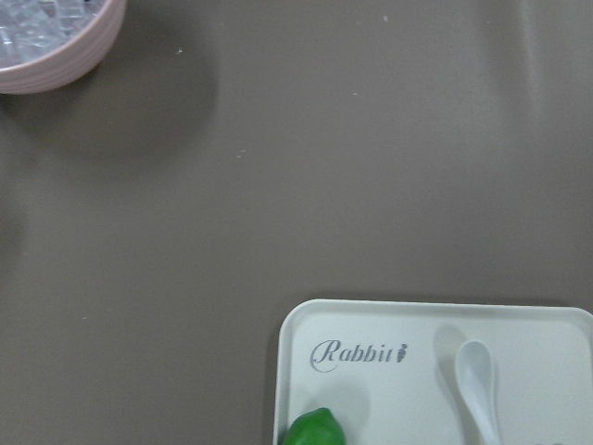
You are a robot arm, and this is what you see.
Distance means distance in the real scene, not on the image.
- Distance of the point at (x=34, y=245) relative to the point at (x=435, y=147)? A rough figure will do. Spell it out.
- thirty-nine centimetres
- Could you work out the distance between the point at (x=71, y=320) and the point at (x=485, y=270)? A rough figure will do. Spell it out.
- thirty-eight centimetres
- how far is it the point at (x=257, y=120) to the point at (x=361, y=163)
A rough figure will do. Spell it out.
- eleven centimetres
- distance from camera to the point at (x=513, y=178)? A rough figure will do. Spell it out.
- forty-three centimetres
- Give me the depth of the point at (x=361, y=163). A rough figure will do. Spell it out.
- forty-two centimetres
